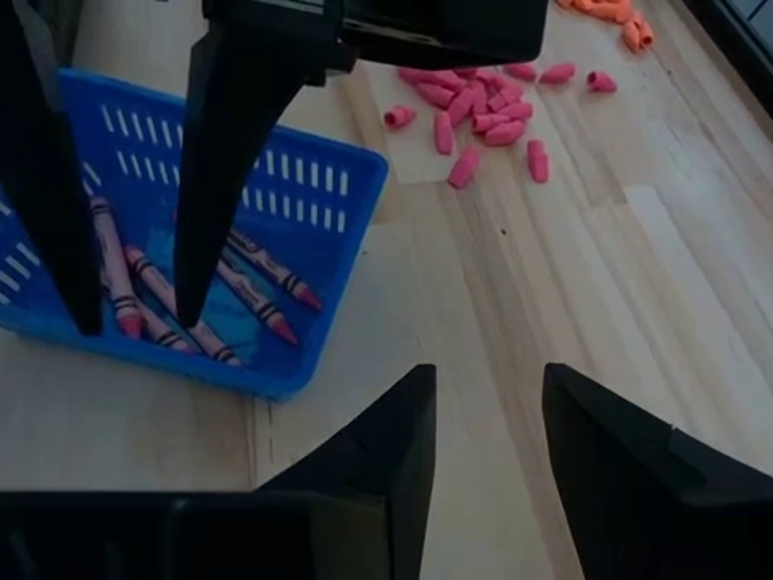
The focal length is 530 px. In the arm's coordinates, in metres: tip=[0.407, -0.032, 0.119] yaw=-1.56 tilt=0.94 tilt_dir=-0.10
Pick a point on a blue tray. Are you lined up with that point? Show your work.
Blue tray: pixel (311, 194)
Spot straight below the gripper: (423, 504)
Gap right in the picture ≈ -0.061 m
Gap up in the picture ≈ 0.131 m
Picture right, in the arm's axes = (cos(yaw), sin(yaw)) = (cos(-1.56), sin(-1.56)) = (0.011, -1.000)
Picture up, in the arm's axes = (-sin(yaw), cos(yaw)) = (1.000, 0.011)
Move = gap right × picture right + gap up × picture up = -0.061 × (0.011, -1.000) + 0.131 × (1.000, 0.011) = (0.130, 0.062) m
Goal = tip + move = (0.407, -0.032) + (0.130, 0.062) = (0.537, 0.030) m
Distance to move = √(0.130² + 0.062²) = 0.144 m
Lined up (within 0.02 m)? 0.144 ≥ 0.02, so no
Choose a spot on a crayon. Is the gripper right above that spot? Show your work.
Crayon: pixel (121, 290)
Spot straight below the gripper: (423, 504)
Gap right in the picture ≈ -0.132 m
Gap up in the picture ≈ 0.076 m
Picture right, in the arm's axes = (cos(yaw), sin(yaw)) = (cos(-1.56), sin(-1.56)) = (0.011, -1.000)
Picture up, in the arm's axes = (-sin(yaw), cos(yaw)) = (1.000, 0.011)
Move = gap right × picture right + gap up × picture up = -0.132 × (0.011, -1.000) + 0.076 × (1.000, 0.011) = (0.075, 0.133) m
Goal = tip + move = (0.407, -0.032) + (0.075, 0.133) = (0.482, 0.101) m
Distance to move = √(0.075² + 0.133²) = 0.153 m
Lined up (within 0.02 m)? 0.153 ≥ 0.02, so no
